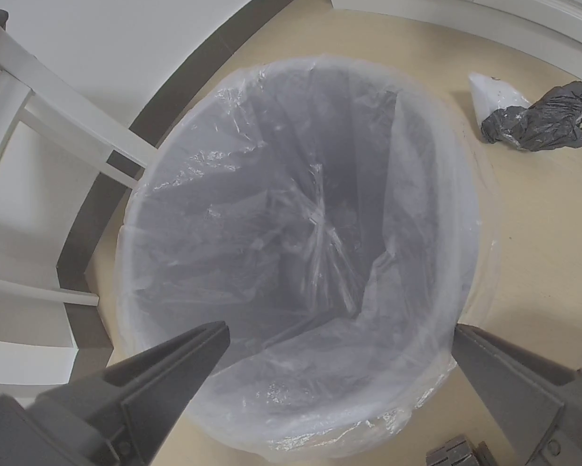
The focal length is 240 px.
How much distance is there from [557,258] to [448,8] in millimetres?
546

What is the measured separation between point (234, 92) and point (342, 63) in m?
0.084

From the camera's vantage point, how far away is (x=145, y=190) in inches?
6.95

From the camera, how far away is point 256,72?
0.160 meters

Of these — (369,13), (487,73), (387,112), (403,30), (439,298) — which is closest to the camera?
(439,298)

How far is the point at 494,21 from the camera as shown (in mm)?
269

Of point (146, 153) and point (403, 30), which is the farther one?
point (403, 30)

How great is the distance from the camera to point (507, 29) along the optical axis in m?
0.264

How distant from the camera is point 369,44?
0.435 m

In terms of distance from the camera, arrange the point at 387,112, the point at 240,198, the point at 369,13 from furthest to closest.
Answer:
1. the point at 369,13
2. the point at 240,198
3. the point at 387,112

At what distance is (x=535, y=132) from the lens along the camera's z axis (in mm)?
204

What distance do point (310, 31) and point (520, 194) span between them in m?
0.640

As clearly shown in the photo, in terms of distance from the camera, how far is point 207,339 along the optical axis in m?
0.085

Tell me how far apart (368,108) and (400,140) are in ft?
0.116

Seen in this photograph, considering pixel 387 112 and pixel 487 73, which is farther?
pixel 487 73

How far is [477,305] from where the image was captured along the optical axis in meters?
0.252

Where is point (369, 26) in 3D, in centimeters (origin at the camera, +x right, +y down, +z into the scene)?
(17.6, -51.2, 45.2)

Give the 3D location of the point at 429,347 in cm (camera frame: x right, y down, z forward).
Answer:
(5.5, 4.8, 8.4)

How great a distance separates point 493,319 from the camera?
239mm

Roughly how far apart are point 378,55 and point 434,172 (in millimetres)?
491

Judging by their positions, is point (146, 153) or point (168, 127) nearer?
point (146, 153)

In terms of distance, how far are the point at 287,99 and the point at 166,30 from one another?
0.596 meters

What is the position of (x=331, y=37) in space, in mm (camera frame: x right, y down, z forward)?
(83, -486, 487)
